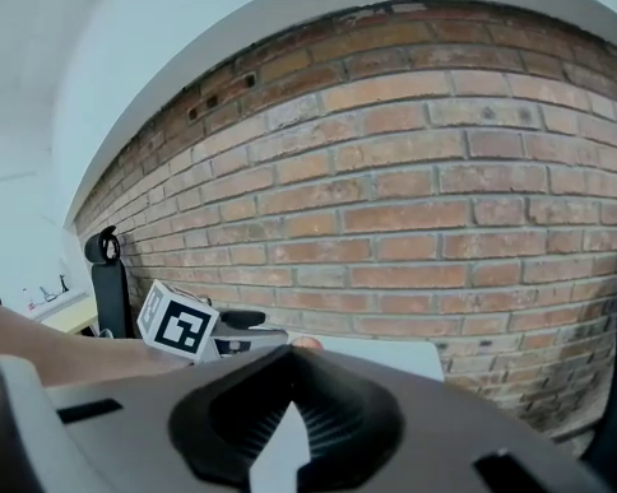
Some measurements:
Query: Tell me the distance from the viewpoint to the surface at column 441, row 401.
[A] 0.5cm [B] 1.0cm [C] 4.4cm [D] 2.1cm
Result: C
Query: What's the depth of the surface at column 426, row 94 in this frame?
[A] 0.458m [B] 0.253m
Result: B
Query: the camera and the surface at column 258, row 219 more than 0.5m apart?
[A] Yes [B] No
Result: B
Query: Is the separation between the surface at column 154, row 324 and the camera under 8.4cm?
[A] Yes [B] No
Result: B
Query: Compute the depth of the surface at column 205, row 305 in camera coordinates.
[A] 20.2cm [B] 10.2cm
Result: A
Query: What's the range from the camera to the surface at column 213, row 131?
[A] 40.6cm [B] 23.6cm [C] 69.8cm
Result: A
